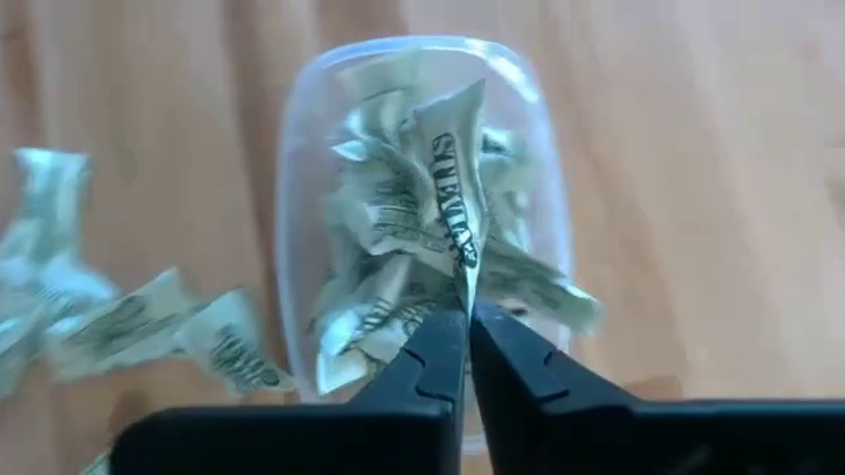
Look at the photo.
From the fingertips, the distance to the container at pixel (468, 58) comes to 105 millimeters.
